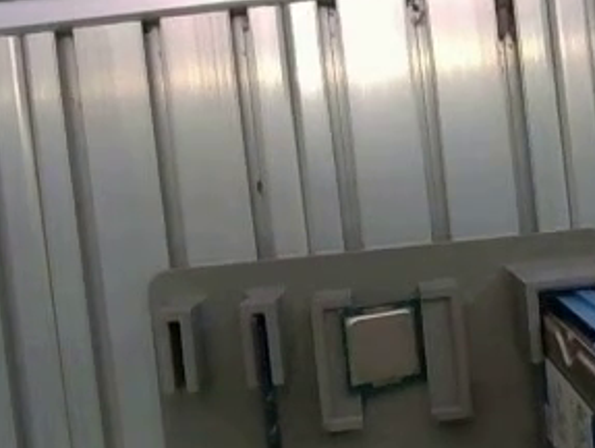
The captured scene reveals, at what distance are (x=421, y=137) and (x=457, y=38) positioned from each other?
4.8 centimetres

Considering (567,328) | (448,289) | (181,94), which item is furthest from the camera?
(181,94)

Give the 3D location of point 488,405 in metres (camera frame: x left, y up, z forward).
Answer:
(-0.085, -0.081, 0.364)

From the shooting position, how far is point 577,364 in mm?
271

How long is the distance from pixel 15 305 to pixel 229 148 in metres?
0.123

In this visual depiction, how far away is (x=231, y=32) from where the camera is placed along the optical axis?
37.6cm

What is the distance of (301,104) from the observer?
37.3cm

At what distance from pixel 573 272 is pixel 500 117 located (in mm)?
80

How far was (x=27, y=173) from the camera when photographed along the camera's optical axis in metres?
0.388

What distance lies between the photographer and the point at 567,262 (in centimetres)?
34.6

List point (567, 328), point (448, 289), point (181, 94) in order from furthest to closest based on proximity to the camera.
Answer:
point (181, 94), point (448, 289), point (567, 328)

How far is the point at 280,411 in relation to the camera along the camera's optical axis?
0.375m

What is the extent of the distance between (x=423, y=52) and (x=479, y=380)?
150 millimetres

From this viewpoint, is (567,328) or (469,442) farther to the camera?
(469,442)

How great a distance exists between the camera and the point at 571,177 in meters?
0.364

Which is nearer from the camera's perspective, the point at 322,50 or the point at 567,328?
the point at 567,328

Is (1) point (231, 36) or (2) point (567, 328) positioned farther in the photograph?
(1) point (231, 36)

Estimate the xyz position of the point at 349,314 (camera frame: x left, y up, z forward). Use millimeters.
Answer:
(-23, -39, 358)

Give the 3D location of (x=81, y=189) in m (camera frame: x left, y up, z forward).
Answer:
(0.098, 0.016, 0.391)

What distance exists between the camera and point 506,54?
368 mm

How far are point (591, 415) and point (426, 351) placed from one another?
0.362ft

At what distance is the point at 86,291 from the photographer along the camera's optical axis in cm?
39.0
